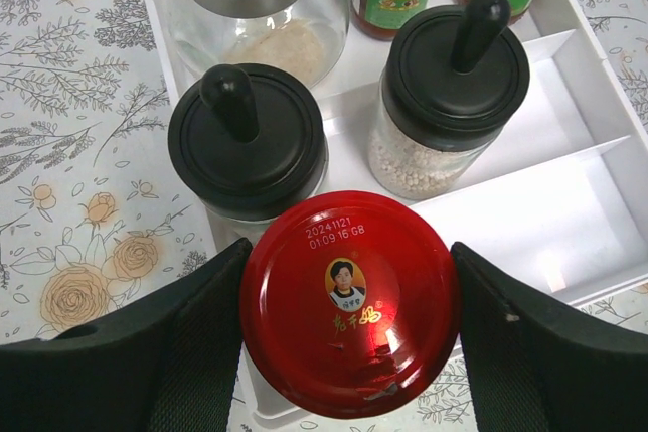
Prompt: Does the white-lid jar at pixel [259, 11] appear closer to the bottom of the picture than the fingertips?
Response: no

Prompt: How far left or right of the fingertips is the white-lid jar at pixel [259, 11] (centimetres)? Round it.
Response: 5cm left

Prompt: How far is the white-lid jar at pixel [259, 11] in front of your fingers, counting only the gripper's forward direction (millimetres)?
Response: 116mm

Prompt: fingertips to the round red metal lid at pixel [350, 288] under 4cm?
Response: yes

